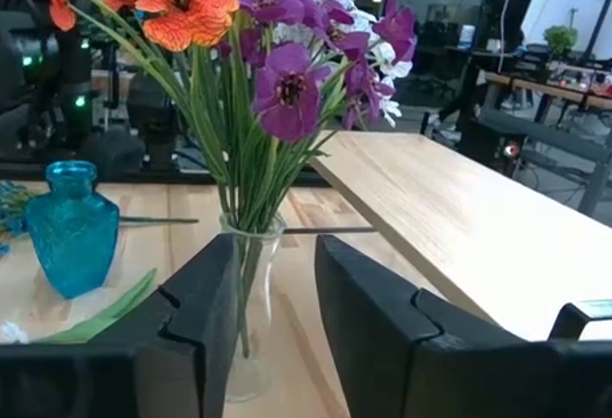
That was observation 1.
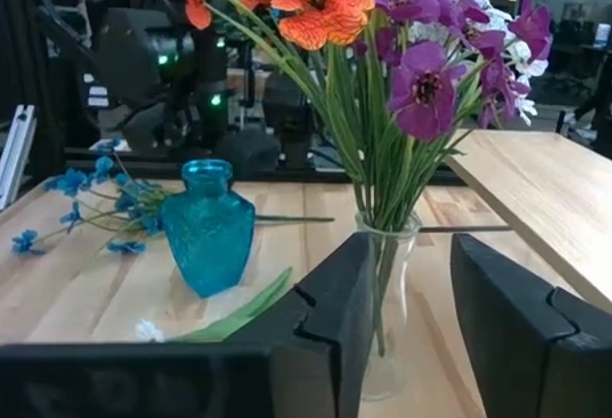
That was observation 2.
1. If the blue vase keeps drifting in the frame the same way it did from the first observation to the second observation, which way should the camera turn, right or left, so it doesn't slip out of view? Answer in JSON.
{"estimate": "right"}
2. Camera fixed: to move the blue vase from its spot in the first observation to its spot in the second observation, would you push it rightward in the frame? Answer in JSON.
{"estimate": "yes"}
